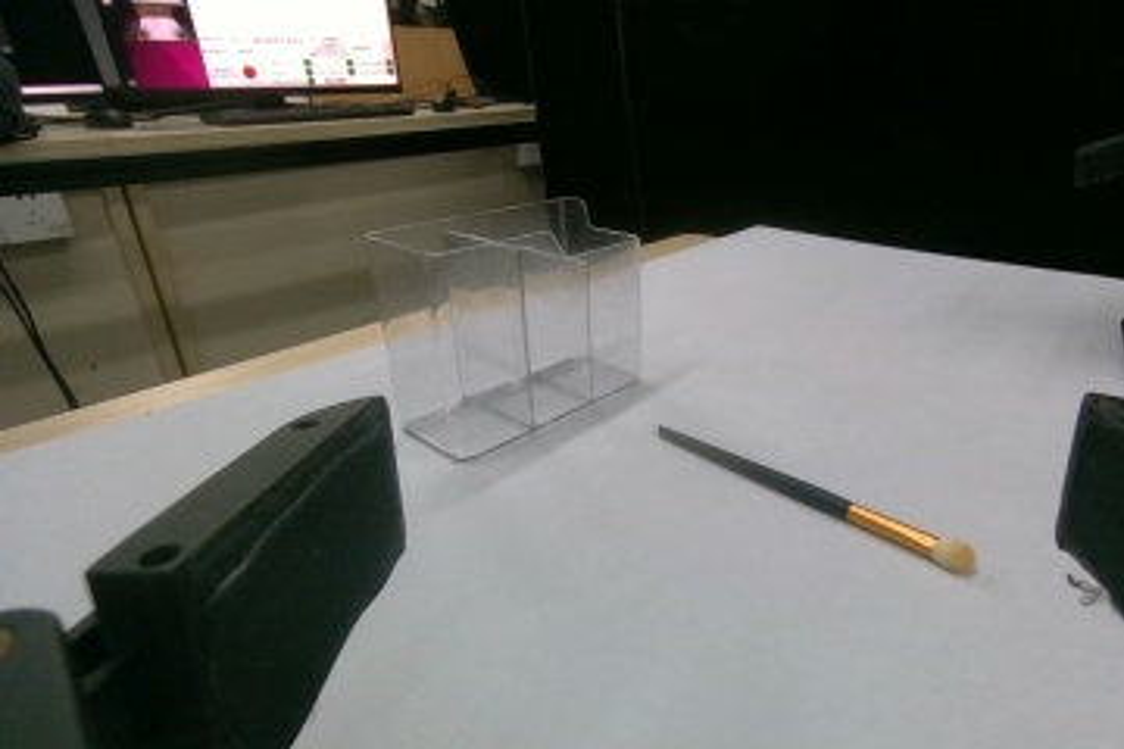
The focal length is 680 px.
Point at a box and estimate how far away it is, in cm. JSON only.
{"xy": [510, 319], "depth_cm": 31.3}
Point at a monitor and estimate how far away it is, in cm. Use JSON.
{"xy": [248, 39], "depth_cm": 152.5}
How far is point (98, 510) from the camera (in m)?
0.286
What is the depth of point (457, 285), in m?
0.287
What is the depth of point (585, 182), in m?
1.554
